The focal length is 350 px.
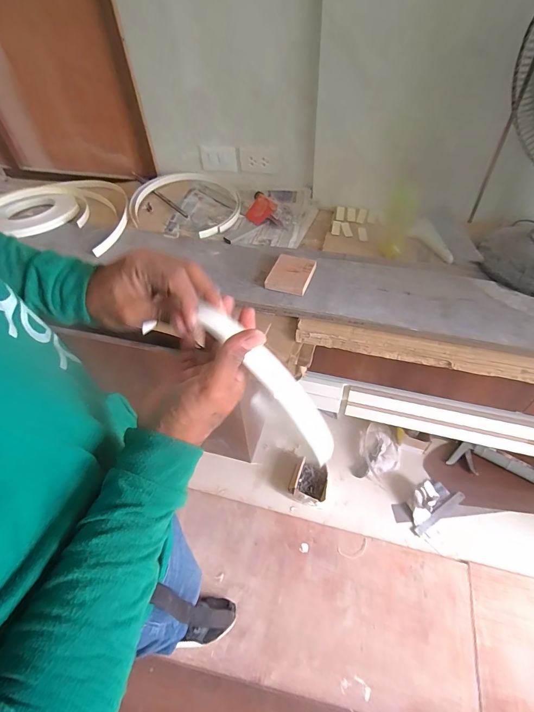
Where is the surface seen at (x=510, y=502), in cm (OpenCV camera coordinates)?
(84.7, 50.9, 123.5)

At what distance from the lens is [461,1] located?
841mm

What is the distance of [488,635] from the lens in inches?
39.75

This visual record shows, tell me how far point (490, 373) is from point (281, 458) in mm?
840

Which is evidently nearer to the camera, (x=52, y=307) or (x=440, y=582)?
(x=52, y=307)

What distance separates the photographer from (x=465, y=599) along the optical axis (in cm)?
106.6

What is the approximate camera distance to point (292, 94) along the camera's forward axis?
1031 millimetres

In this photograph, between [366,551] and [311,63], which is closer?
[311,63]

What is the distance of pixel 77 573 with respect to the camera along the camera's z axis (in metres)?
0.258

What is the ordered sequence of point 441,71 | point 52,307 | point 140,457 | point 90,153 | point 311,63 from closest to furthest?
1. point 140,457
2. point 52,307
3. point 311,63
4. point 441,71
5. point 90,153

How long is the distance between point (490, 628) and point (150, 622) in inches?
41.96

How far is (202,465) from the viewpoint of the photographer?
4.483 feet

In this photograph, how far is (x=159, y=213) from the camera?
1.076 m

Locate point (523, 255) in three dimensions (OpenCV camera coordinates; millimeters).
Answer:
(589, -231, 815)

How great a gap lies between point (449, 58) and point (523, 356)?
3.007 ft

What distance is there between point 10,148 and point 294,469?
155.2 cm

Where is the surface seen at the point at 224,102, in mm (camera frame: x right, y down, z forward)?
(-135, -815, 1139)

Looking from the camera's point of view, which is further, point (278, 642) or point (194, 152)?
point (194, 152)

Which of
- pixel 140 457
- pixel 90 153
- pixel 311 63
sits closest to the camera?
pixel 140 457

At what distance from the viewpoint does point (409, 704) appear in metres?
0.928

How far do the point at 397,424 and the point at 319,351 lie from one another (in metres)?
0.389

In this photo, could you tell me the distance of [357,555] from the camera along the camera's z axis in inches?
45.47

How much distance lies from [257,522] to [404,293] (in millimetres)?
905
